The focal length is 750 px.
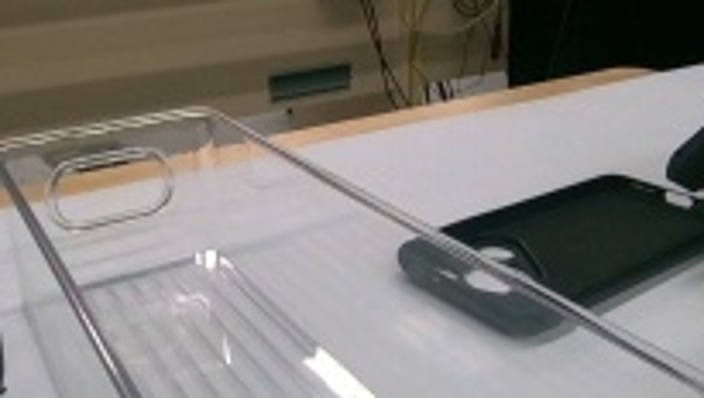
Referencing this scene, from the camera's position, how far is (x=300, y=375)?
271 millimetres

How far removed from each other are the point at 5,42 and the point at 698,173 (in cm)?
128.7

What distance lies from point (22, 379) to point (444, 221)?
0.23 m

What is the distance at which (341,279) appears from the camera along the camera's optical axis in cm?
26.1

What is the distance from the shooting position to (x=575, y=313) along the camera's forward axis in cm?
16.7

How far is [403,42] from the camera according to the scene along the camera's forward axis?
69.81 inches

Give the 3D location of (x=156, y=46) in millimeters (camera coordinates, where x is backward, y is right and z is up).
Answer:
(-1481, -400, 311)

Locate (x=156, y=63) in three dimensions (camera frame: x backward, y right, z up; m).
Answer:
(-1.495, -0.403, 0.279)

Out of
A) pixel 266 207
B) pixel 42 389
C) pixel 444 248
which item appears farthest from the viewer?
pixel 266 207

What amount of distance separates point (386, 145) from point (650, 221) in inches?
7.14

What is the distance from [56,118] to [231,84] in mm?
380

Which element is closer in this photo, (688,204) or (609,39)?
(688,204)

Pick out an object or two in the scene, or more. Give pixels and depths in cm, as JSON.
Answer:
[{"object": "tray", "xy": [108, 351], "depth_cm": 14.9}]

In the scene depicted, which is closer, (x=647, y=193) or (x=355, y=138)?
(x=647, y=193)

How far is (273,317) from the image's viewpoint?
31.0cm

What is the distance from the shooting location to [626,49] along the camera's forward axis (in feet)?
5.35

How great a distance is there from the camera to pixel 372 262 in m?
0.24

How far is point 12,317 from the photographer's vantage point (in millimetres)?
311
